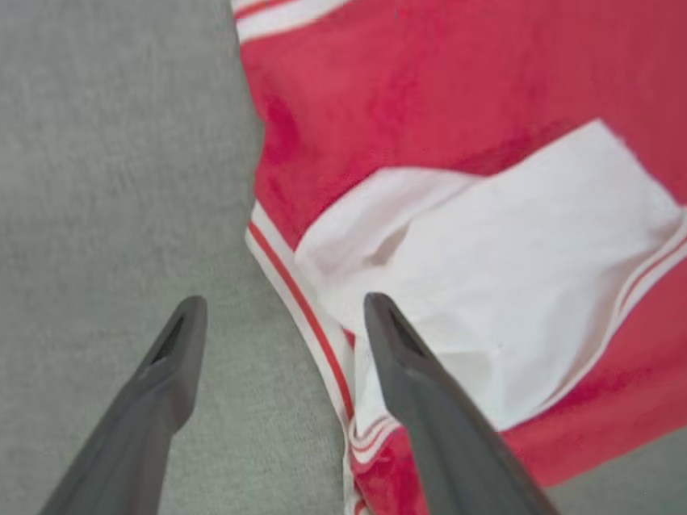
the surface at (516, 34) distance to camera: 6.1in.
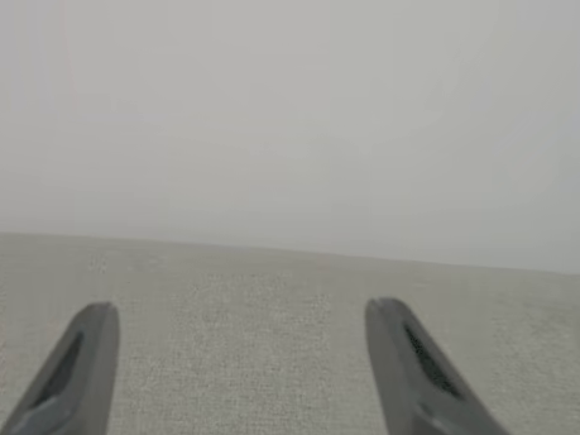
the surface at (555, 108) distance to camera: 26.3in.
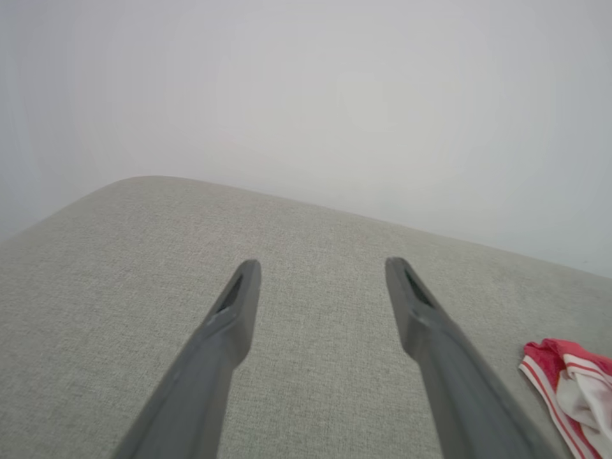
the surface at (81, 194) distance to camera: 27.9in.
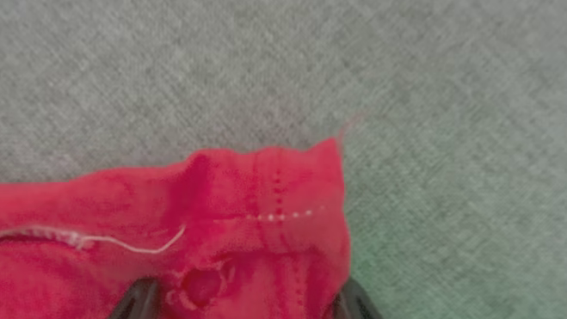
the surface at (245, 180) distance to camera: 3.8in.
